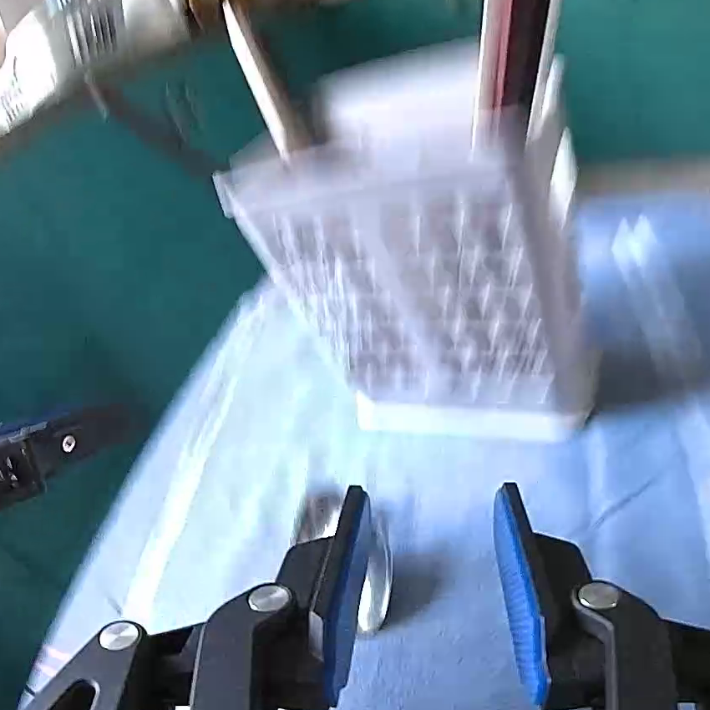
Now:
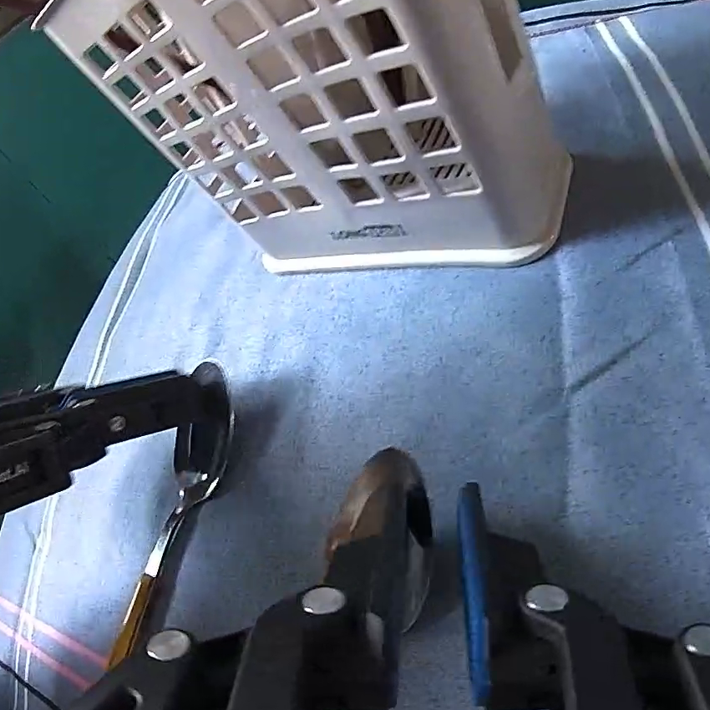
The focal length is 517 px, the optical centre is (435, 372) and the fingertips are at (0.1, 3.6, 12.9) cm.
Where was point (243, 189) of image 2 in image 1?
[364, 352]
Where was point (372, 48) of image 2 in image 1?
[500, 282]
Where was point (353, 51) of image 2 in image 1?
[487, 282]
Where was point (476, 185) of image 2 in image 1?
[545, 379]
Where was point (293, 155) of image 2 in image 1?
[417, 338]
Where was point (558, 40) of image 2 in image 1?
[593, 253]
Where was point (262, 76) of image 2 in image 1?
[410, 283]
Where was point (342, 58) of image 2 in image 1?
[475, 284]
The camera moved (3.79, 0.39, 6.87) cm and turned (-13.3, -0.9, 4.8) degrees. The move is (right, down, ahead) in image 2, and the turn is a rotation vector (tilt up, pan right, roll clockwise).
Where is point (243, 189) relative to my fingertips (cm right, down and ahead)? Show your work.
In image 1: (364, 352)
Lens distortion: too large to triangulate
Estimated depth ~ 18.0 cm
Right of the camera ~ -7.4 cm
Down from the camera ~ -7.0 cm
From the fingertips = (right, down, depth) - fingertips = (-7.4, -7.0, 18.0) - (0.1, 3.6, 12.9) = (-7.5, -10.6, 5.1) cm
Between the fingers? no
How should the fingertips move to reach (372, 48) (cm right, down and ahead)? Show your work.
In image 1: (500, 282)
Lens distortion: too large to triangulate
Estimated depth ~ 11.4 cm
Right of the camera ~ -1.6 cm
Down from the camera ~ -8.4 cm
From the fingertips = (right, down, depth) - fingertips = (-1.6, -8.4, 11.4) - (0.1, 3.6, 12.9) = (-1.7, -12.0, -1.5) cm
Between the fingers? no
